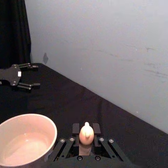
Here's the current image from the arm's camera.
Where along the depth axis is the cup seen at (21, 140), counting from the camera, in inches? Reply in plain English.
The cup seen at (21, 140) sits 12.6 inches from the camera.

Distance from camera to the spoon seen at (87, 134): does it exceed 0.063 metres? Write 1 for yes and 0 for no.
1

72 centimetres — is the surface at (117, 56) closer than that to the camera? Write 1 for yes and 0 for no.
1

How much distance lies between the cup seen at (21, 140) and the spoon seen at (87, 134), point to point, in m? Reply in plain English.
In the real scene, the cup seen at (21, 140) and the spoon seen at (87, 134) are separated by 0.248 metres, point to point.

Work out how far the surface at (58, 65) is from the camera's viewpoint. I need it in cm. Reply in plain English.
Seen from the camera, the surface at (58, 65) lies at a depth of 75.8 centimetres.

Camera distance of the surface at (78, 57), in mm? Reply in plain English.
Measured from the camera, the surface at (78, 57) is 613 millimetres away.

